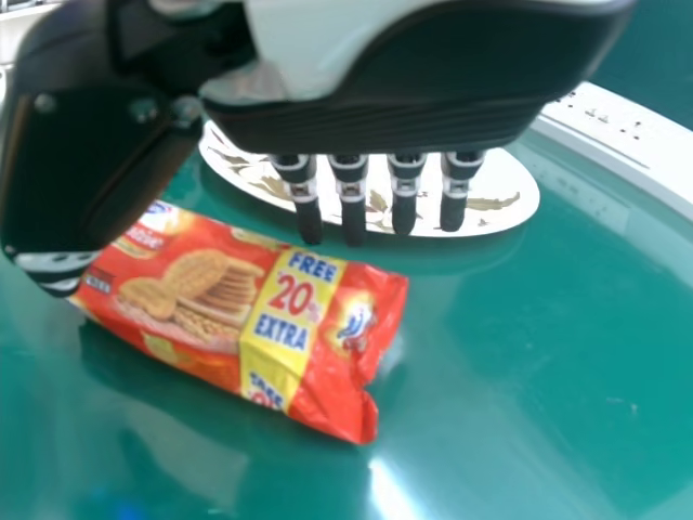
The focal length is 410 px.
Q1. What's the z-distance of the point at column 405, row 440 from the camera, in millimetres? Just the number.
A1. 150

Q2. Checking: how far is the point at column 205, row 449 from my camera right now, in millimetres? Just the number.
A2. 132

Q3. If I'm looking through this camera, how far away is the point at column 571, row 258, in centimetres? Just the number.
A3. 28.2

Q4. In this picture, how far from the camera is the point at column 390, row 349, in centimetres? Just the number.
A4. 18.7

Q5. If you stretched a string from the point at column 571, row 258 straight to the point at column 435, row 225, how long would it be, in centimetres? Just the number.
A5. 10.7

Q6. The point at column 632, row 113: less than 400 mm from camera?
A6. No

